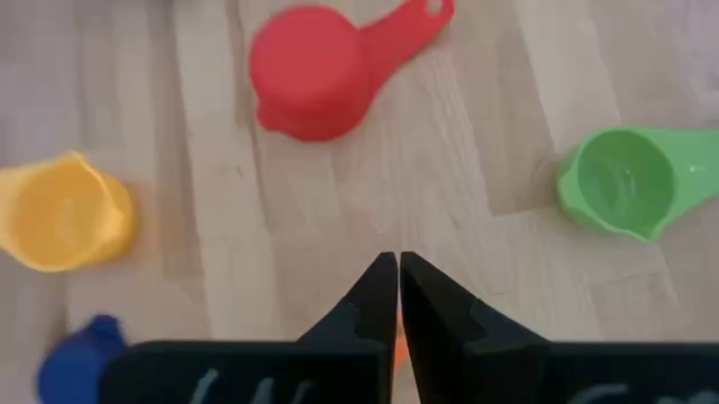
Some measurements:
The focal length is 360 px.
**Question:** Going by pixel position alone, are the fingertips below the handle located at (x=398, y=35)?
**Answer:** Yes

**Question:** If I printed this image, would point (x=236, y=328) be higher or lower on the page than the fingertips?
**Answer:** Lower

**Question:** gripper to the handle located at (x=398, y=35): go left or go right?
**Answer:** Right

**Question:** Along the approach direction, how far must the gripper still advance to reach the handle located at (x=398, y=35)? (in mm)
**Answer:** 156 mm

